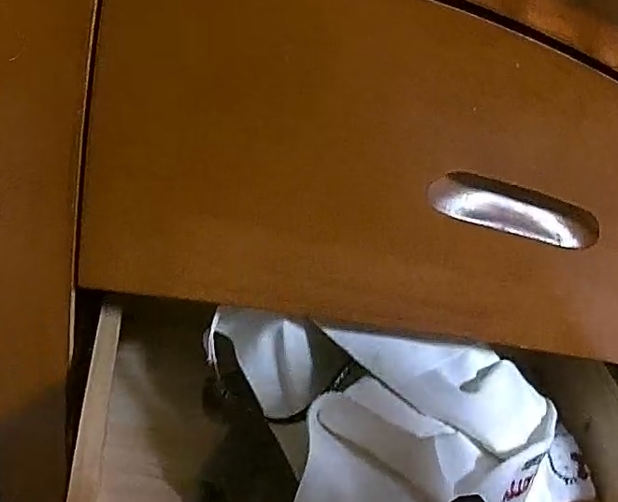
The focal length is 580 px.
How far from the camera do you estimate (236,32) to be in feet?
0.62

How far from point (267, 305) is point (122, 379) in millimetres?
124

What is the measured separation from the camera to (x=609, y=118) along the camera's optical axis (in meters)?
0.23

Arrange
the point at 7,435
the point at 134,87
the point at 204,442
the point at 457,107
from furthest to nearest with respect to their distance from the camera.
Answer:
1. the point at 204,442
2. the point at 7,435
3. the point at 457,107
4. the point at 134,87

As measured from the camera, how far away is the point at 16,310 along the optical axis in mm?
224

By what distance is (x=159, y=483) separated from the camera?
26.9 cm

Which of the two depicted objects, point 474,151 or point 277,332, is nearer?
point 474,151

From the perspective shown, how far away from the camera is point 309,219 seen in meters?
0.23

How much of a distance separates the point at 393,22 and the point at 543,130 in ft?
0.27

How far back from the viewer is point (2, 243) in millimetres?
206

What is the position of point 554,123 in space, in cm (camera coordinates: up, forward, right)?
(5.6, 22.6, 10.6)

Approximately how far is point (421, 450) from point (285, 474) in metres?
0.07

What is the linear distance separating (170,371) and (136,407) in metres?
0.04

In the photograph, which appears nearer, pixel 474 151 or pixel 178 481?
pixel 474 151

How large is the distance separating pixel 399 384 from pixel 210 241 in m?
0.12

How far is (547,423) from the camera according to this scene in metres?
0.32

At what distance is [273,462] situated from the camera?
269 millimetres

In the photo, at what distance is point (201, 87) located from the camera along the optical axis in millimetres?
197

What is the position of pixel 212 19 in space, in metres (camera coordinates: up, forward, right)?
(0.080, 0.184, -0.030)

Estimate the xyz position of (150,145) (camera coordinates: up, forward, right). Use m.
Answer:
(0.040, 0.205, -0.057)

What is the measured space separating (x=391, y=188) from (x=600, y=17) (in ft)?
0.39

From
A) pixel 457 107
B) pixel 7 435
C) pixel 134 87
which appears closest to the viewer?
pixel 134 87

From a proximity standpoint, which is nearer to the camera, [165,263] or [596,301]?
[165,263]
